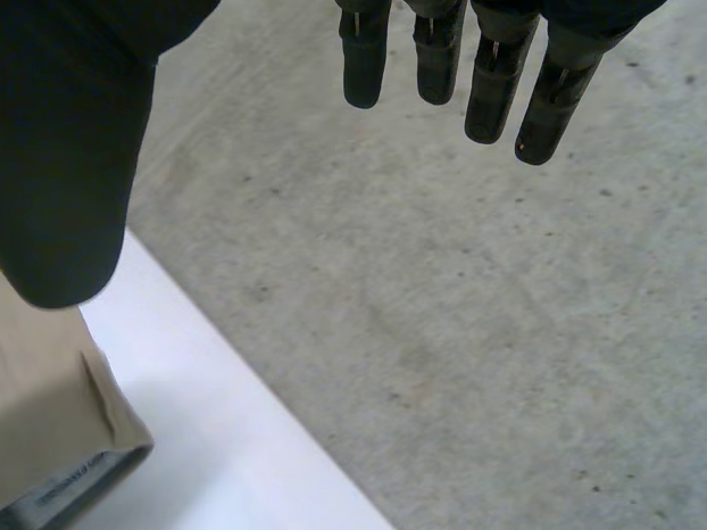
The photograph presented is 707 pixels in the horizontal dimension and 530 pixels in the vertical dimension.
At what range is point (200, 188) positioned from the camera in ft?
1.803

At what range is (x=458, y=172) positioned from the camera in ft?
1.716

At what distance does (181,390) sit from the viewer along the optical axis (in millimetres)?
423

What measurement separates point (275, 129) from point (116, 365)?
317 mm

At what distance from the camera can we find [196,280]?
0.552m

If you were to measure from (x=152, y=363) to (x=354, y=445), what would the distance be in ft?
0.843

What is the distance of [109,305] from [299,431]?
251 mm

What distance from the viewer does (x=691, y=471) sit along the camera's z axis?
1.666 feet

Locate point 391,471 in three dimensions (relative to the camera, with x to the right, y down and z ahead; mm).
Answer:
(46, 248, 537)

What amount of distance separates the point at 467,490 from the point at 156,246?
481mm

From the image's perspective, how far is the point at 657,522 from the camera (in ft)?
1.681

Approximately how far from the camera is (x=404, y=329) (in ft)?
1.746

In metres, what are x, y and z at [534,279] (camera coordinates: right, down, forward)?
(0.209, 0.016, 0.518)

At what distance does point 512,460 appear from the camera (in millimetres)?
525

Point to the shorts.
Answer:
(43, 416)
